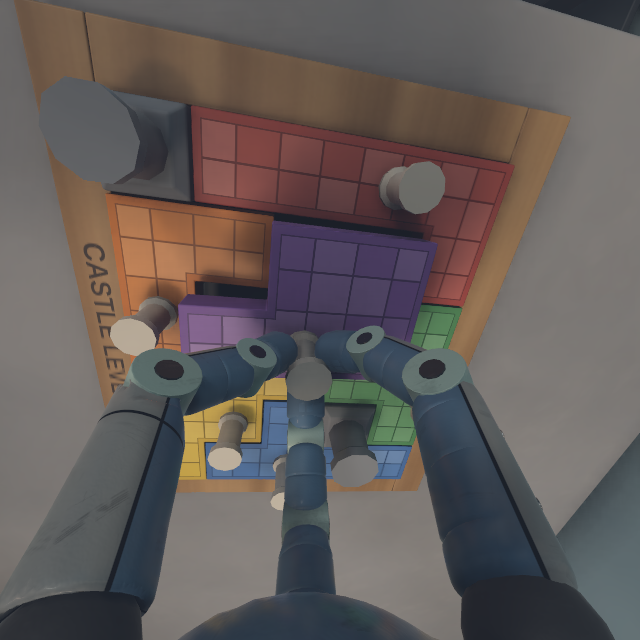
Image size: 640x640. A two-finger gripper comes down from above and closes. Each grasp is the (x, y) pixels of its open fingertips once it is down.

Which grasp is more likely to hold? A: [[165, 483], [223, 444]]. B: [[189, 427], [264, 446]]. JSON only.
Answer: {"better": "B", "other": "finger_hits_object"}

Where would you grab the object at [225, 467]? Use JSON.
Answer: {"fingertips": [[199, 425], [263, 434]]}

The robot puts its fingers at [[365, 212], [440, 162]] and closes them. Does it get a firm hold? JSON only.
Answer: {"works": true}

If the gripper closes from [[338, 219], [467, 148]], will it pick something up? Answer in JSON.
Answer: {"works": true}

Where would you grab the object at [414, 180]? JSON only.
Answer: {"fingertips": [[397, 234], [407, 137]]}

